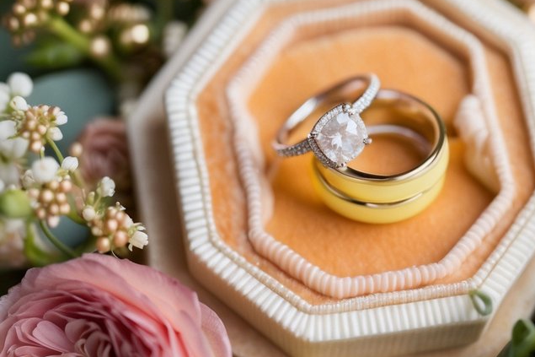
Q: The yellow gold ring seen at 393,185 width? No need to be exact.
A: Approximately 0.02 m.
